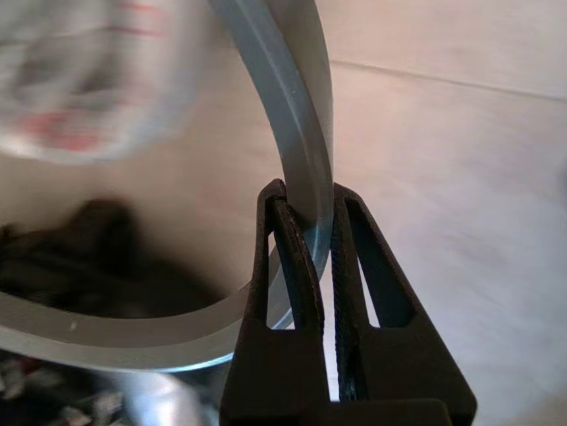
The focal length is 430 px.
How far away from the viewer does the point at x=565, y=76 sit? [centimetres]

Roughly 46.2 centimetres

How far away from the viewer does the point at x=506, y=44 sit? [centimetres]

Roughly 45.6 centimetres

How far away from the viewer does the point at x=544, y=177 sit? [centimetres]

Roughly 53.0 centimetres

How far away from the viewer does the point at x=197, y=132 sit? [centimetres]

Roughly 58.0 centimetres

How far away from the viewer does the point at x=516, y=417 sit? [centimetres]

Roughly 78.7 centimetres

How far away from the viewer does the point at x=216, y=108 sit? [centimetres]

Roughly 55.4 centimetres

